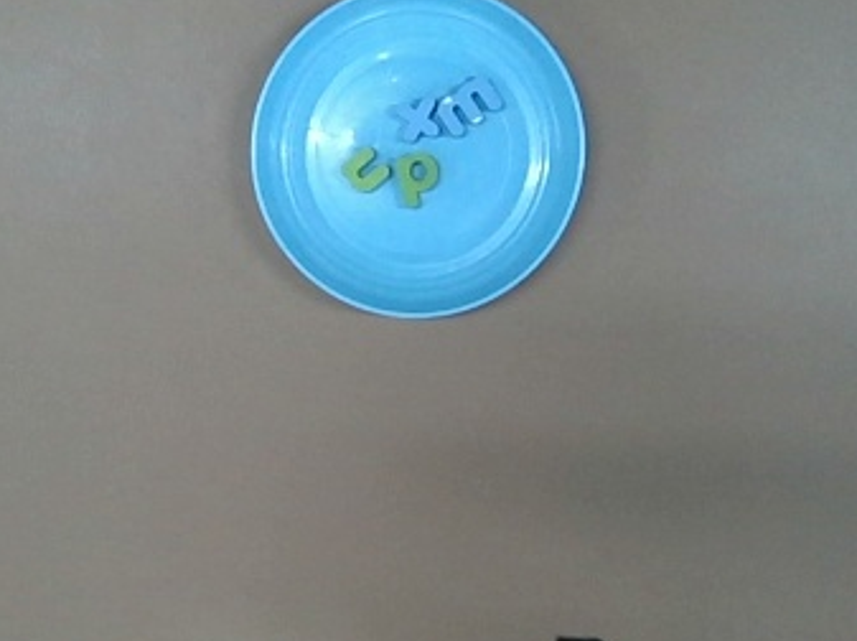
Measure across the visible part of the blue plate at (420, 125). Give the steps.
True size ≈ 20.0 cm
Opposite edges: (253, 150), (586, 150)
Apparent size = 586 - 253 = 333 px
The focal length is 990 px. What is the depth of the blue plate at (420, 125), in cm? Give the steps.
Depth = focal length · true size / apparent size = 990 · 20.0 / 333 = 59.5 cm
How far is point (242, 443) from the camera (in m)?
0.64
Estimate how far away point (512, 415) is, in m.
0.63
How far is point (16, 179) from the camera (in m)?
0.63
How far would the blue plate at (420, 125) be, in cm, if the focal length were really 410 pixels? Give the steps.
Depth = focal length · true size / apparent size = 410 · 20.0 / 333 = 24.6 cm
